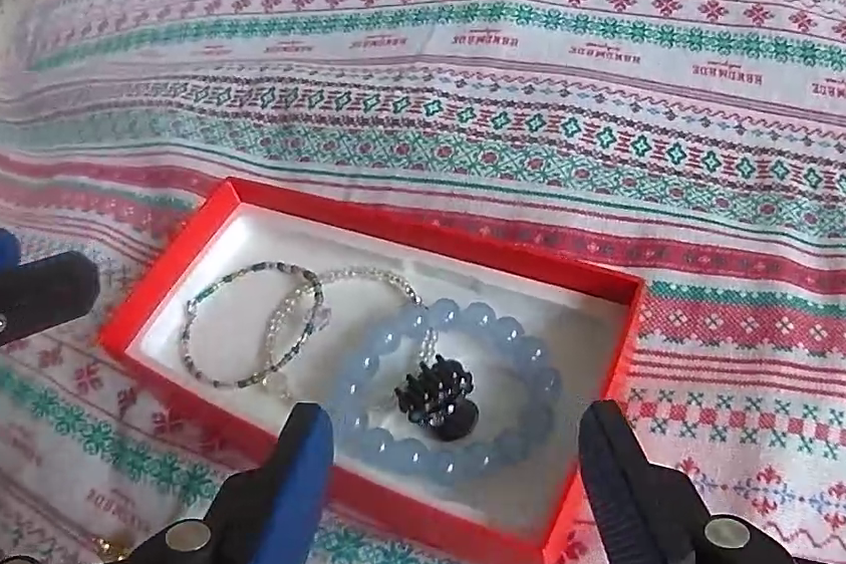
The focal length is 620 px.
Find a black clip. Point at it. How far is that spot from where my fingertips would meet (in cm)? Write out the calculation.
Where the fingertips would meet: at (462, 430), depth ≈ 12.9 cm
Black clip: at (441, 396), depth ≈ 18.4 cm
Ahead = object depth - fingertip depth = 18.4 - 12.9 = 5.5 cm
Right of the fingertips ≈ -0.6 cm
Down from the fingertips ≈ 0.5 cm
Straight-line distance = sqrt(ahead^2 + right^2 + down^2) = sqrt(5.5^2 + (-0.6)^2 + 0.5^2) = 5.6 cm
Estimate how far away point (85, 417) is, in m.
0.25
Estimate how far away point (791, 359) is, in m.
0.21
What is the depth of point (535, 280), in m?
0.21
